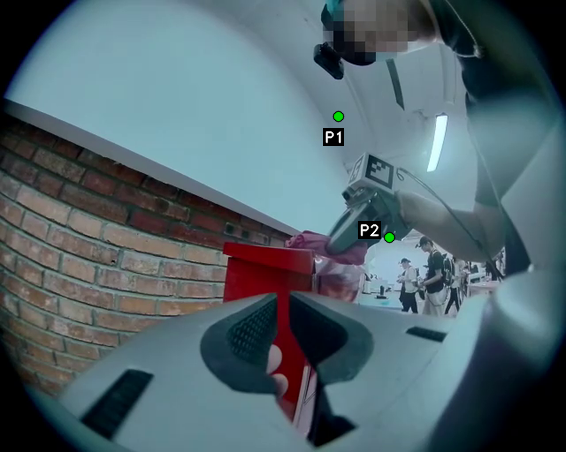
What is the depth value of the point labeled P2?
Approximately 20.2 cm
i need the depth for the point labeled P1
Approximately 145.0 cm
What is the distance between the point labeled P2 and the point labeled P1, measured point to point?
Approximately 210.1 cm
